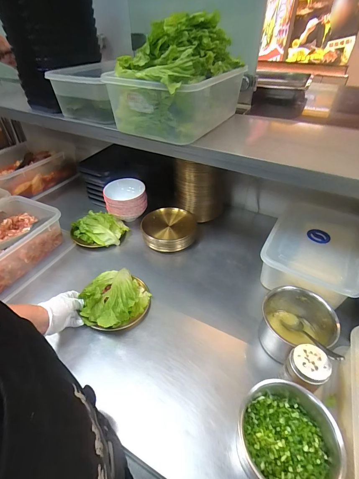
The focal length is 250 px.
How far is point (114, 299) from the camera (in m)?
0.574
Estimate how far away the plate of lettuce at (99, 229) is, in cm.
80.7
